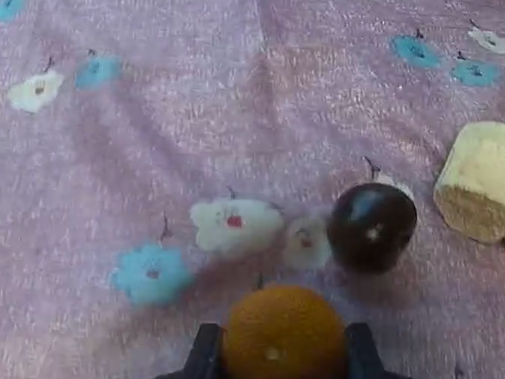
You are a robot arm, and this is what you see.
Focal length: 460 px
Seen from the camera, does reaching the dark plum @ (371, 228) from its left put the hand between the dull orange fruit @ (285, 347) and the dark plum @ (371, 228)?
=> Yes.
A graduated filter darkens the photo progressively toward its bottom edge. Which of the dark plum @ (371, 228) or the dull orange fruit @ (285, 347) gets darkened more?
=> The dull orange fruit.
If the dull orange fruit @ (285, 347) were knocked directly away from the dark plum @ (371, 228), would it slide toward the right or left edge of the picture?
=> Left.
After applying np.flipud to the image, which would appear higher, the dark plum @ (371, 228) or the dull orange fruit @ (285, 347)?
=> The dull orange fruit.
